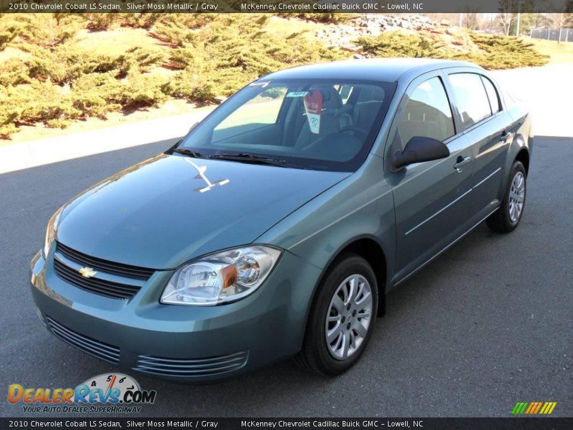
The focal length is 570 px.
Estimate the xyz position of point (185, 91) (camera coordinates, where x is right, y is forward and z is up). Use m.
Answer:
(-2.86, 15.99, 3.50)

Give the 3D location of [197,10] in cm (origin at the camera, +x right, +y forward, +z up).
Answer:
(-374, 2375, 857)

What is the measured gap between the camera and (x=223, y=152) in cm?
388

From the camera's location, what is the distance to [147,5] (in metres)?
22.8

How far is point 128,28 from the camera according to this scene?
875 inches

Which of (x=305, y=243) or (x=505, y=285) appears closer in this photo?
(x=305, y=243)

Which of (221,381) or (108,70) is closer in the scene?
(221,381)

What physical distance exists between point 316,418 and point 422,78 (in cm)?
247

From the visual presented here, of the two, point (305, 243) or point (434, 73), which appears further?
point (434, 73)

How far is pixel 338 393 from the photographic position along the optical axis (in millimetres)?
3084

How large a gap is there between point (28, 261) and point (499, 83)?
15.3 feet

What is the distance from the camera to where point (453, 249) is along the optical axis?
203 inches

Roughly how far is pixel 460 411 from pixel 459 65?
2.92 metres

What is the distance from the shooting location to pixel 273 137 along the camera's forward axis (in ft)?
13.1

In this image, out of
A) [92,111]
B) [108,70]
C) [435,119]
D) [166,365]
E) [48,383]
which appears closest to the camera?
[166,365]

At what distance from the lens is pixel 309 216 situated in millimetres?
2932

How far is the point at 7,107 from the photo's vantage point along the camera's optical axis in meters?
12.0

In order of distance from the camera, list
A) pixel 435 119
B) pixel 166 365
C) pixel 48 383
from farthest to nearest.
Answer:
1. pixel 435 119
2. pixel 48 383
3. pixel 166 365

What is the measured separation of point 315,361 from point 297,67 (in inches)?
100

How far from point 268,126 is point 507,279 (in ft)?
7.33

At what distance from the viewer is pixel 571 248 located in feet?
16.6

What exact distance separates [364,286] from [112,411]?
1.55 metres

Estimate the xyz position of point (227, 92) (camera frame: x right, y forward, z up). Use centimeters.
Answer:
(-176, 1698, 368)
